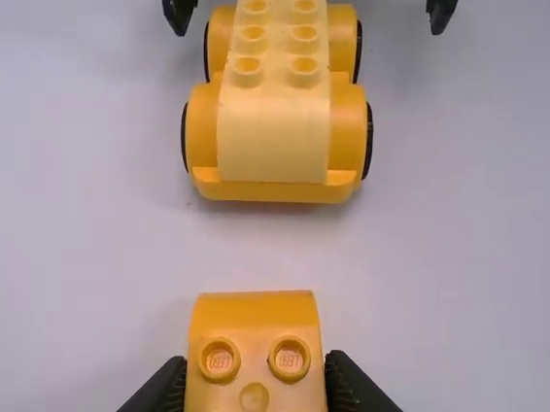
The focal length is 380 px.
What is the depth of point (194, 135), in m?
0.117
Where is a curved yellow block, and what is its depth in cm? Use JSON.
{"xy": [252, 321], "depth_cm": 9.2}
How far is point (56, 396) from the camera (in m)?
0.105
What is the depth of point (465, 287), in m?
0.117
